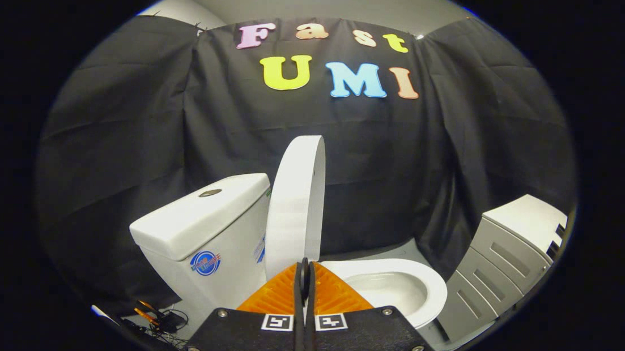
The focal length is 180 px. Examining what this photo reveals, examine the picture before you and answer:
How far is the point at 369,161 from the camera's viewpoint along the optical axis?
1.13 metres

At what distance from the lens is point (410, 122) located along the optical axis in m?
1.10

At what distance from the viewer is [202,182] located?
100.8cm

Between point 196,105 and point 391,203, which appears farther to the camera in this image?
point 391,203

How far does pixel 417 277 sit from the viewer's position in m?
0.37

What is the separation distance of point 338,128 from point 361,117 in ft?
0.58

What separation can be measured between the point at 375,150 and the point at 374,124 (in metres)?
0.19

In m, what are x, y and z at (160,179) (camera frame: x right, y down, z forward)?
(-0.844, 0.013, 0.751)

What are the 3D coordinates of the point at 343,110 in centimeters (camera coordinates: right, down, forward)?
(19.2, -46.6, 106.5)

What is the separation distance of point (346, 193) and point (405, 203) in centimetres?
48.2

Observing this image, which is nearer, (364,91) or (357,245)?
(364,91)

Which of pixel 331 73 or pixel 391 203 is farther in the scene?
pixel 391 203

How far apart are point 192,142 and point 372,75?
1299 mm

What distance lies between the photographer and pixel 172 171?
848mm

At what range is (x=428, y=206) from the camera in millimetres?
1215

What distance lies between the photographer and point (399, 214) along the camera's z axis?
1.22m

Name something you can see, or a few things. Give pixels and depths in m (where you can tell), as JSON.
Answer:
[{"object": "tank", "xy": [201, 226]}, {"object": "seat", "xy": [433, 294], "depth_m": 0.286}, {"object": "toilet lid", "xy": [297, 204]}, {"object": "grey cabinet", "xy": [501, 260]}]

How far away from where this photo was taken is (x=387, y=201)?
1190mm
